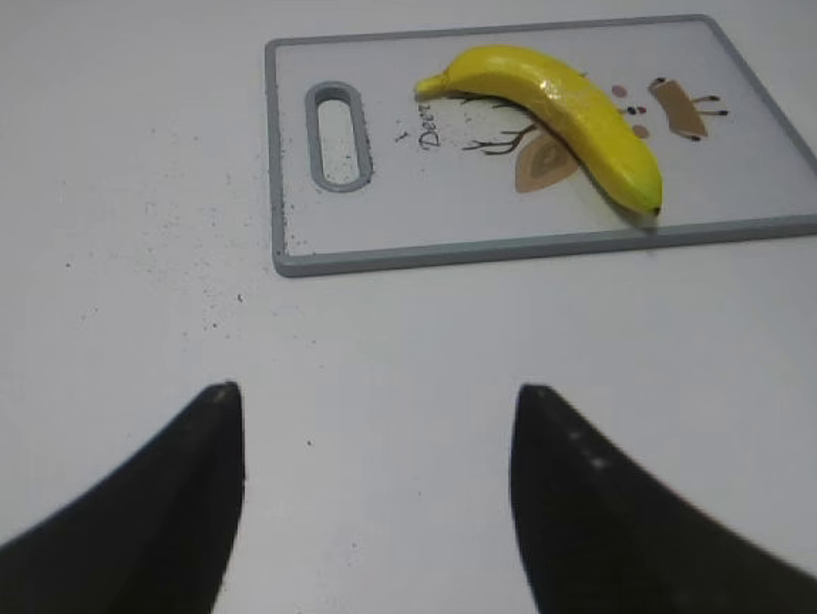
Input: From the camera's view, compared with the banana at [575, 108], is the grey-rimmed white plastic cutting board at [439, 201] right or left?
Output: left
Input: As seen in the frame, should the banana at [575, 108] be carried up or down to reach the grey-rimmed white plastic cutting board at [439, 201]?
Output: down
